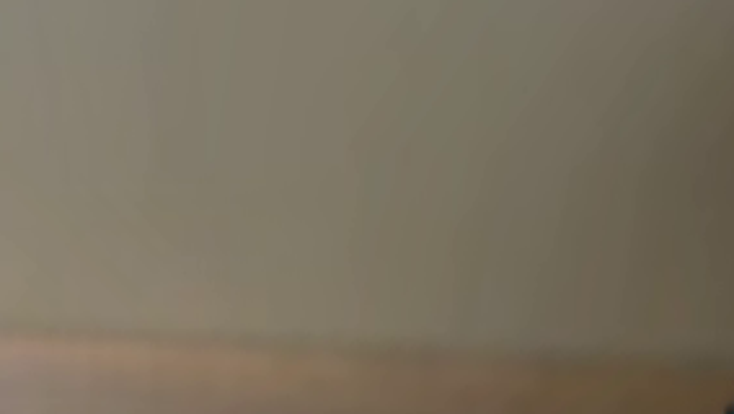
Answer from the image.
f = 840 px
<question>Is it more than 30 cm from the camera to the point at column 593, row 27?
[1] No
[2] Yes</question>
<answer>2</answer>
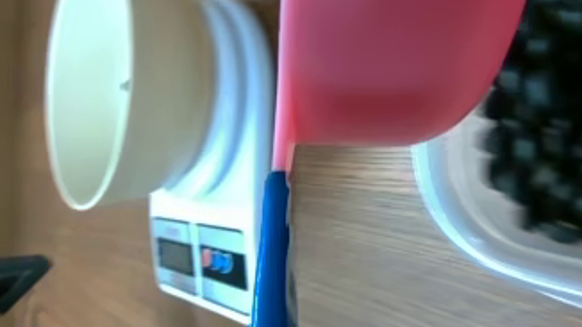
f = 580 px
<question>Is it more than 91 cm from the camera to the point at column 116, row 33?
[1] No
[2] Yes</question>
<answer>1</answer>
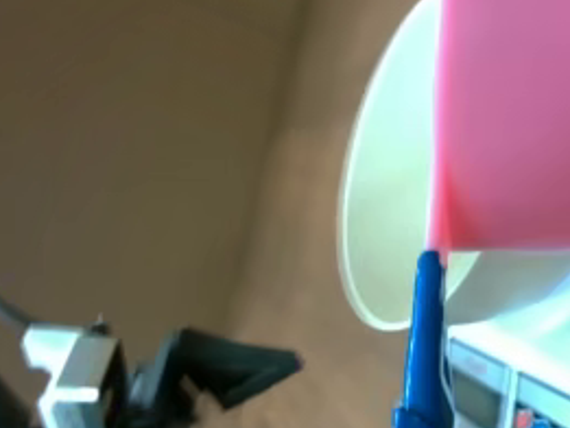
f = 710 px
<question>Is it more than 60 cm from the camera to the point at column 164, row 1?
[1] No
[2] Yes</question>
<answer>2</answer>
